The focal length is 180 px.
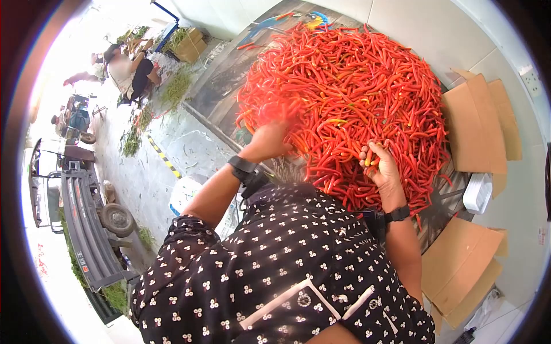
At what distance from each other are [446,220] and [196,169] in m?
1.569

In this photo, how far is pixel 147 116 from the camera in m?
1.356

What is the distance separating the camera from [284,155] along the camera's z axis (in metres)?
0.497

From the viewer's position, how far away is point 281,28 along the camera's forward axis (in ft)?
1.547

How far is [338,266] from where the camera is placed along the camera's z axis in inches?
6.81

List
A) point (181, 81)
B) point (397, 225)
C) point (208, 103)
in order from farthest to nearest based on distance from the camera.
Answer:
point (181, 81) > point (208, 103) > point (397, 225)

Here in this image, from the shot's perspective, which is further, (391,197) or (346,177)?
(346,177)

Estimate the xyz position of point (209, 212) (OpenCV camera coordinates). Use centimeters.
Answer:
(-15.5, 5.8, 30.8)

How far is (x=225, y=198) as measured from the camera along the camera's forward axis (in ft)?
1.094

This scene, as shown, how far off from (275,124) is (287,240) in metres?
0.289

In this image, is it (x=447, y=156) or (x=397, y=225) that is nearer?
(x=397, y=225)

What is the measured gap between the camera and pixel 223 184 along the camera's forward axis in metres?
0.317

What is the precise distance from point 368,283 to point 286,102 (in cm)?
44.3

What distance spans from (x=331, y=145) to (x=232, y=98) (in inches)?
13.89

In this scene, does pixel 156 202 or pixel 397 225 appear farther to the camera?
pixel 156 202

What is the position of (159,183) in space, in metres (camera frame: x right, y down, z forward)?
(-1.258, 0.015, 1.346)

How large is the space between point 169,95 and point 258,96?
5.186 ft

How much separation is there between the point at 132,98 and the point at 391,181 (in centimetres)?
278.0

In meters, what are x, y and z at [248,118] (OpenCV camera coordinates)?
(-0.127, -0.190, 0.497)

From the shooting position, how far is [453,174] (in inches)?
16.59

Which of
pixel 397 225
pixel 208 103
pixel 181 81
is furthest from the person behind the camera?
pixel 181 81

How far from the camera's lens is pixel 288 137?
453mm

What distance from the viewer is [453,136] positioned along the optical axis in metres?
0.379
